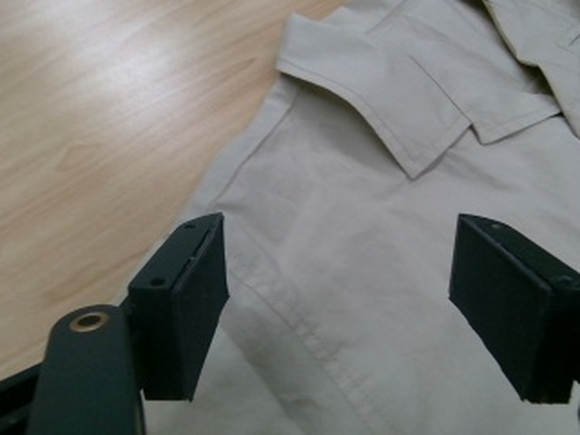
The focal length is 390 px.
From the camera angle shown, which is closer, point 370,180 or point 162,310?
point 162,310

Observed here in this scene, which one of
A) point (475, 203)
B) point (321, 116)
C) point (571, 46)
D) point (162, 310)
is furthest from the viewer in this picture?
point (571, 46)

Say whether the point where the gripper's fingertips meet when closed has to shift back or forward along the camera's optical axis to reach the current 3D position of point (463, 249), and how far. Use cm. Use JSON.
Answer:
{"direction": "back", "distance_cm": 2.0}

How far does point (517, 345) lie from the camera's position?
7.3cm

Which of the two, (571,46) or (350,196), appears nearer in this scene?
(350,196)

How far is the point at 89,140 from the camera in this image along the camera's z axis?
0.185 m

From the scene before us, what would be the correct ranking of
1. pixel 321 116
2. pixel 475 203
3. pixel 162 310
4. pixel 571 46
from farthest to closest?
pixel 571 46
pixel 321 116
pixel 475 203
pixel 162 310

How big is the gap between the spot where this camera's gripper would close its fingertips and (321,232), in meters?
0.042

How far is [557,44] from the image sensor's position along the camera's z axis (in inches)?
8.07

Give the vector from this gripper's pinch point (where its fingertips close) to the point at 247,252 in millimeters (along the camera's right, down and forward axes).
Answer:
(-29, 5, 31)

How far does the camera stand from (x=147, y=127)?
0.189 metres

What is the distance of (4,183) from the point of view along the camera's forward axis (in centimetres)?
17.2

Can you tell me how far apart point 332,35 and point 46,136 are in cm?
14.3

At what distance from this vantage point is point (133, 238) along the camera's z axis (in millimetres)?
158

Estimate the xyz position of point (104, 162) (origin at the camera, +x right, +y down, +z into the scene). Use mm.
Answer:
(-83, -25, 178)

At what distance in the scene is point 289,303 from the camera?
0.457 feet

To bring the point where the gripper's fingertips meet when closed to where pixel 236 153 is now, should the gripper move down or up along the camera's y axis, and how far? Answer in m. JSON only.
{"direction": "up", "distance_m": 0.034}

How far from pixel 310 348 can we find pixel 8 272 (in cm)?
11.6

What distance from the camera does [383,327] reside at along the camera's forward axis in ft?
0.447

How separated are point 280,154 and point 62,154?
0.323 feet

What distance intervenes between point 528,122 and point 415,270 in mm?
97

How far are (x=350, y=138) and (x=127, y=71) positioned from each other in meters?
0.125

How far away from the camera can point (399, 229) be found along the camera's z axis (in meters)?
0.155

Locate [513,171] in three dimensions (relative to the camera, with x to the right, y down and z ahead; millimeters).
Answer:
(98, -20, 168)

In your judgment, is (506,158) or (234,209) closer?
(234,209)

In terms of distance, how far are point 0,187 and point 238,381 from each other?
133 mm

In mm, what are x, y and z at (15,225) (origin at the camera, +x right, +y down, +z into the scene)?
(-110, 3, 161)
